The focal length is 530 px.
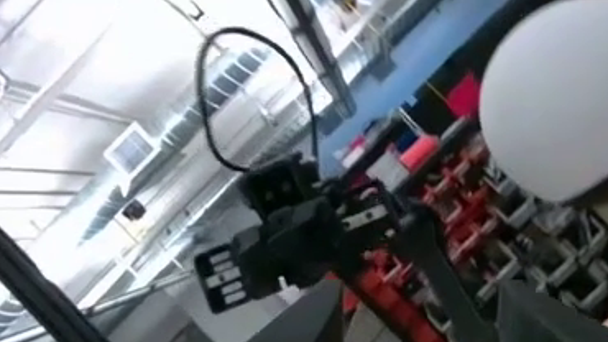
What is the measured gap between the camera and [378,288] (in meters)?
2.533

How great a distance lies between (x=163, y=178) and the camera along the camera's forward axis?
4.526 meters

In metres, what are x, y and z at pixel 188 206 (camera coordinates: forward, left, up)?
(5.075, 1.053, -0.339)

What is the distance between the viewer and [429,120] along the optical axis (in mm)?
4632

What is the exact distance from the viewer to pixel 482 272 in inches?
84.75

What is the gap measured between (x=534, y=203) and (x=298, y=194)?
5.962ft

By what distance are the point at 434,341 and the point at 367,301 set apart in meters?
0.381

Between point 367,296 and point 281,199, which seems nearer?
point 281,199

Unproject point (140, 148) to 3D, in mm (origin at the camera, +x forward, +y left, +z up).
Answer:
(4094, 1184, 153)

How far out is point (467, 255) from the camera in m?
2.178

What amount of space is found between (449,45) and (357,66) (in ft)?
2.744

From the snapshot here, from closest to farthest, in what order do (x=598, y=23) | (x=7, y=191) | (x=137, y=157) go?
(x=598, y=23) → (x=7, y=191) → (x=137, y=157)

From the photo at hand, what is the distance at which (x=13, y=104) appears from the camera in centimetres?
324.0

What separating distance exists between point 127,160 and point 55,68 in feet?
3.342

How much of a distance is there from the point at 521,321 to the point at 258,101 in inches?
184.33

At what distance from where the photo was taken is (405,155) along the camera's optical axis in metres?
2.232

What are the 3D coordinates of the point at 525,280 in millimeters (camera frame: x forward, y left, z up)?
(2116, -932, -459)

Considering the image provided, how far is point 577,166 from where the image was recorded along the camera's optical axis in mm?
439

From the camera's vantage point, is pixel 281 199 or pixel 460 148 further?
pixel 460 148

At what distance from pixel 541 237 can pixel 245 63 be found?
8.932ft

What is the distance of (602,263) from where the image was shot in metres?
2.031

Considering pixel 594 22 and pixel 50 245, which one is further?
pixel 50 245

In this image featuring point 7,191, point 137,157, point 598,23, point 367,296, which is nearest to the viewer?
point 598,23
